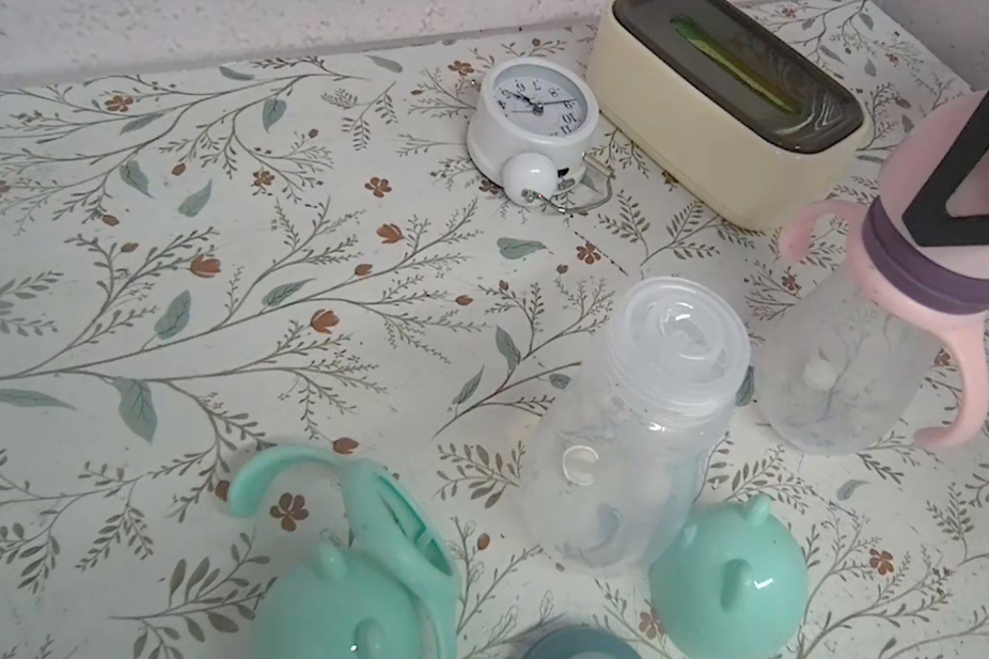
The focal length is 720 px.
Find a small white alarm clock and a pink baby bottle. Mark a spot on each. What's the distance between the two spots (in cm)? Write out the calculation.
Small white alarm clock: at (533, 127), depth ≈ 46.6 cm
Pink baby bottle: at (846, 358), depth ≈ 36.6 cm
Offset across the image ≈ 21.3 cm
Depth offset = 46.6 − 36.6 = 10.0 cm
Straight-line distance = √(offset across the image² + depth offset²) = √(21.3² + 10.0²) = 23.5 cm
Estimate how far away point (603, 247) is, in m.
0.46
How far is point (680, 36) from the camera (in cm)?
50.8
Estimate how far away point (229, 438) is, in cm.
34.1
